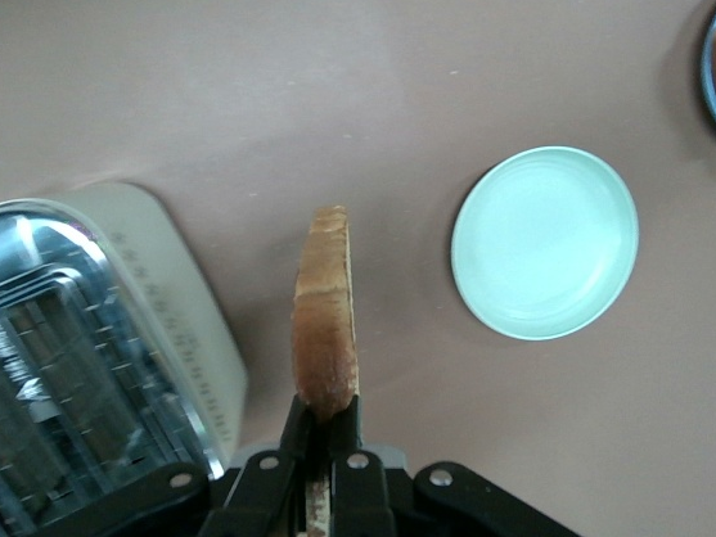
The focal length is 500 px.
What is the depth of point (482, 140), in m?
0.496
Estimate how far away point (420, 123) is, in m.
0.485
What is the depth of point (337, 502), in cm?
9.6
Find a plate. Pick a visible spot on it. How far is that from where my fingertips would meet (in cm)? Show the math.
Where the fingertips would meet: pixel (325, 422), depth ≈ 16.4 cm
Plate: pixel (545, 235), depth ≈ 51.8 cm
Ahead = object depth − fingertip depth = 51.8 − 16.4 = 35.4 cm
Right of the fingertips ≈ 20.7 cm
Down from the fingertips ≈ -6.1 cm
Total distance = √(ahead² + right² + down²) = √(35.4² + 20.7² + (-6.1)²) = 41.5 cm
